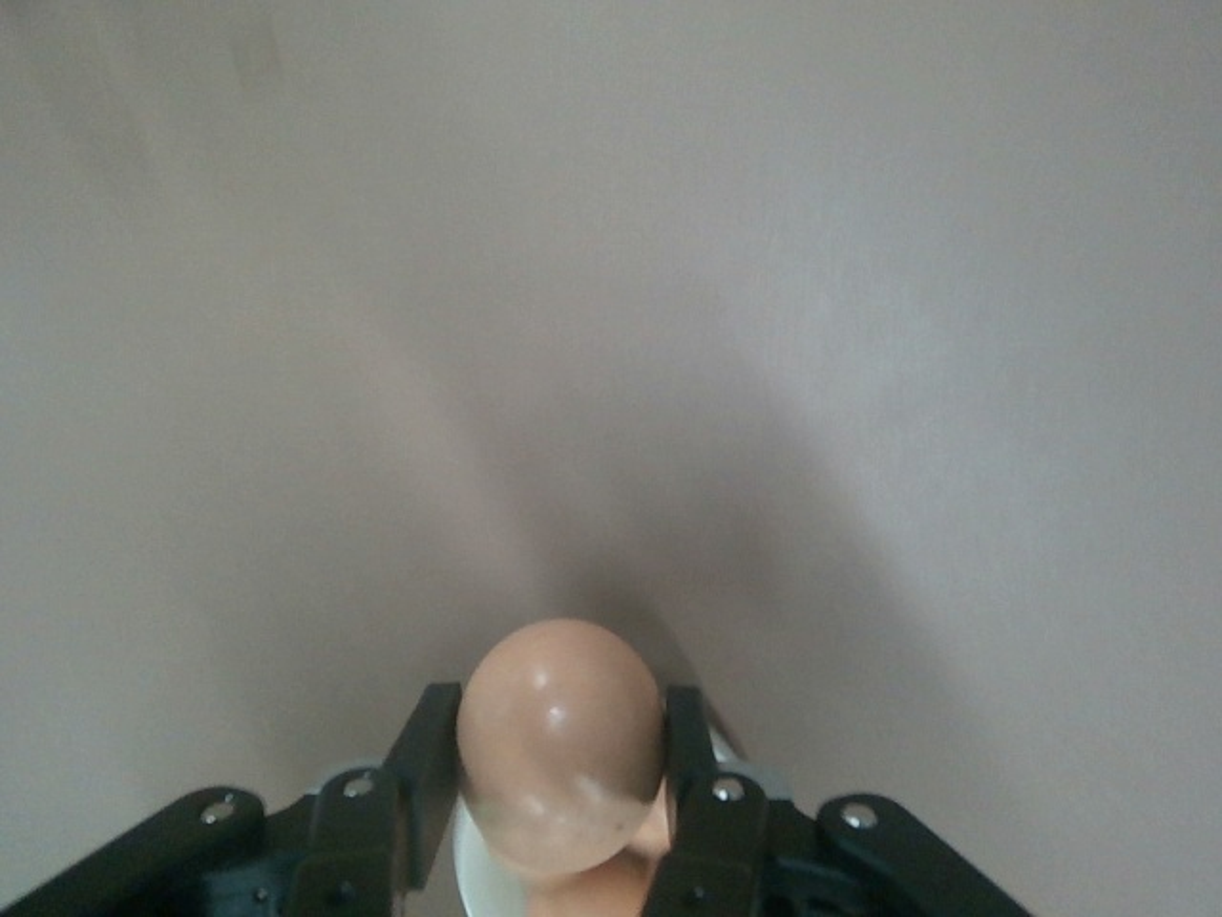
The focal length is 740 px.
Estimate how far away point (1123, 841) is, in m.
0.26
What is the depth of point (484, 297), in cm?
30.1
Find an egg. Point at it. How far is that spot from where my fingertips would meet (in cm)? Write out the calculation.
Where the fingertips would meet: at (567, 730), depth ~ 16.4 cm
Egg: at (562, 705), depth ~ 13.7 cm
Forward = object depth - fingertip depth = 13.7 - 16.4 = -2.7 cm
Right of the fingertips ~ 0.1 cm
Down from the fingertips ~ -1.4 cm
Straight-line distance = sqrt(forward**2 + right**2 + down**2) = sqrt((-2.7)**2 + 0.1**2 + (-1.4)**2) = 3.0 cm
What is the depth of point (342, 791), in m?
0.12
